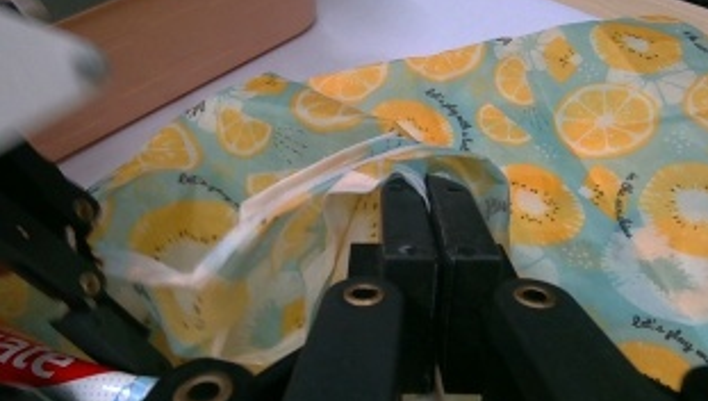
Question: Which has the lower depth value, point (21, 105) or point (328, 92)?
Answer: Point (21, 105) is closest.

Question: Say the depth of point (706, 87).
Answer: It's 24.7 cm away.

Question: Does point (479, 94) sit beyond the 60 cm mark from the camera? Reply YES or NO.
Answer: NO

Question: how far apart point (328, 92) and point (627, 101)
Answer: The distance is about 15.7 cm.

